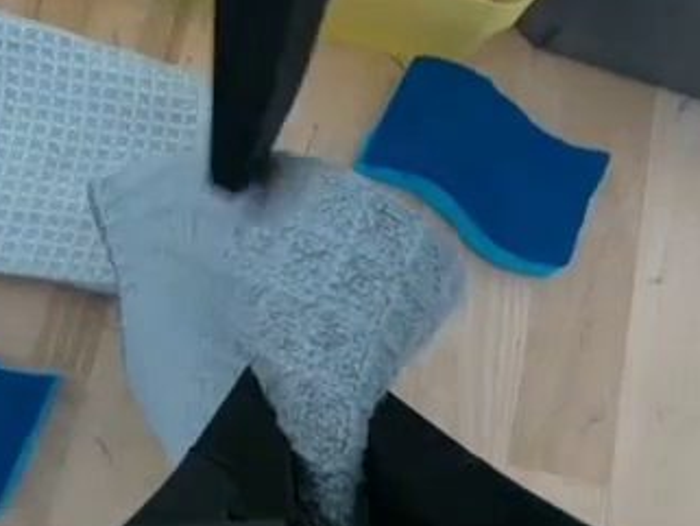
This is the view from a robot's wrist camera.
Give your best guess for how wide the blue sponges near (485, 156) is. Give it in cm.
6.3 centimeters.
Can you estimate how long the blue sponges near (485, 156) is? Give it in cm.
10.4 centimeters.
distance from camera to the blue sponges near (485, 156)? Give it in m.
0.319 meters.
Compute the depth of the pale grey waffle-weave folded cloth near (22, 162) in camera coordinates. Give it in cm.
30.2 centimeters.
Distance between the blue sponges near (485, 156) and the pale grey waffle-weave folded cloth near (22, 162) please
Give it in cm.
20.5 centimeters.
